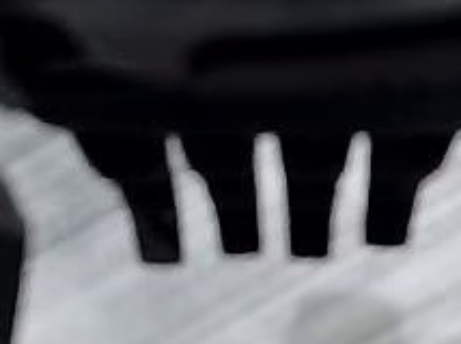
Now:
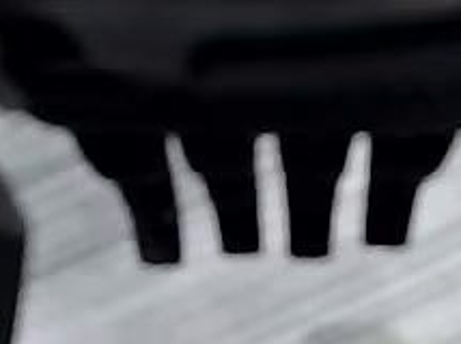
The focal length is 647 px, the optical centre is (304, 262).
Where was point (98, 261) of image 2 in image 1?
[78, 243]
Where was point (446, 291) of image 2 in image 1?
[437, 242]
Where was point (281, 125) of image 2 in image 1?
on the gripper
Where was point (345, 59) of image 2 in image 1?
on the gripper
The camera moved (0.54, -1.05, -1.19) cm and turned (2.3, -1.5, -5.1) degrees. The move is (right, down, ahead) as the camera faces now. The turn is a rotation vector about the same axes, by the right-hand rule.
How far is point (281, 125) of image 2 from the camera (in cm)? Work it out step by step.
Match in image 1: it moves with the camera, so can't triangulate
Estimated depth ~ 7.8 cm
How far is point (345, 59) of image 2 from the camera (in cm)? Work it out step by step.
Match in image 1: it moves with the camera, so can't triangulate
Estimated depth ~ 6.4 cm
